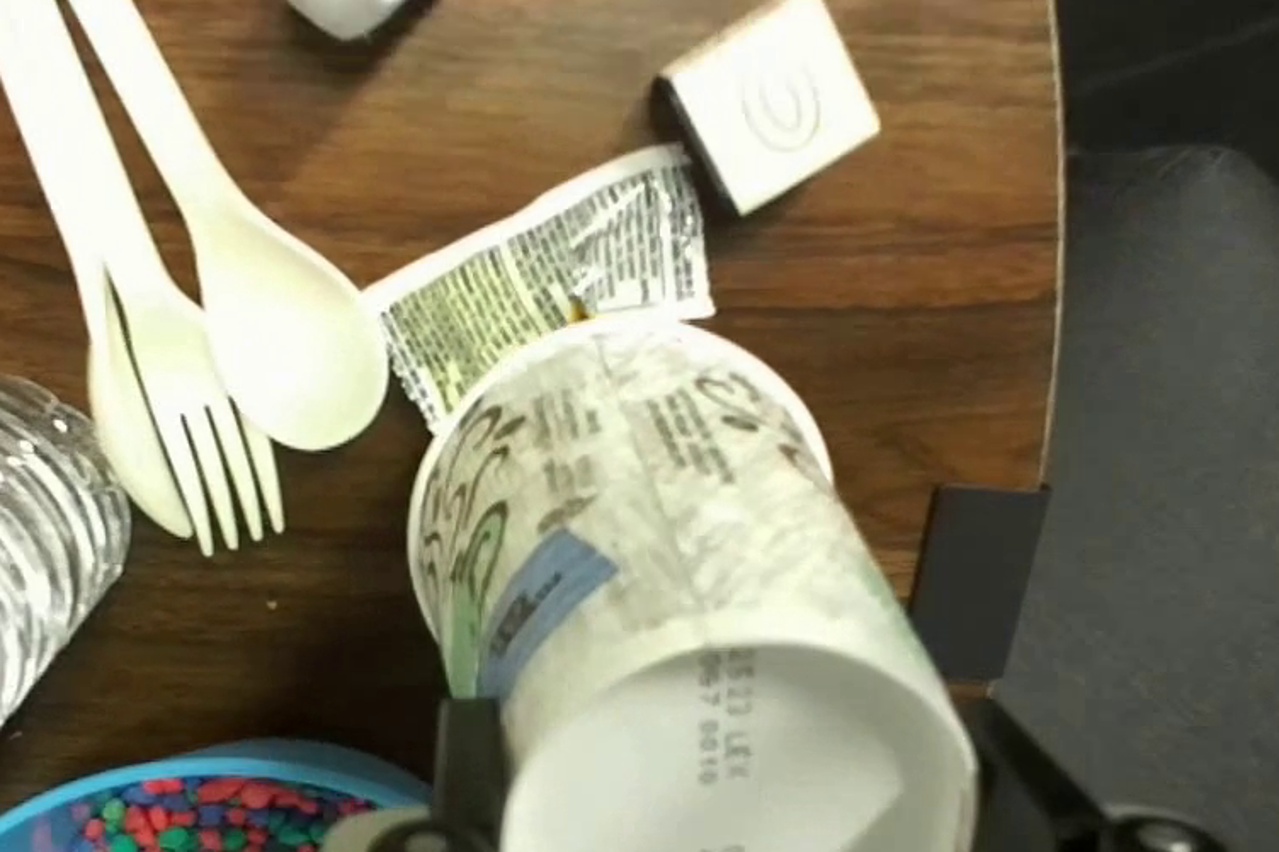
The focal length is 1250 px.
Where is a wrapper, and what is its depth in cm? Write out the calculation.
Pixel: (555, 262)
Edges: (389, 351), (703, 220)
Apparent size = √((703 − 389)² + (351 − 220)²) = 340 px
Real size ≈ 7.8 cm
Distance from the camera = focal length × real size ÷ apparent size = 1250 × 7.8 ÷ 340 = 28.7 cm
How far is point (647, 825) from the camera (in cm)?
15.1
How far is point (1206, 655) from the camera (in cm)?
105.8
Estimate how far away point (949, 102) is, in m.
0.27
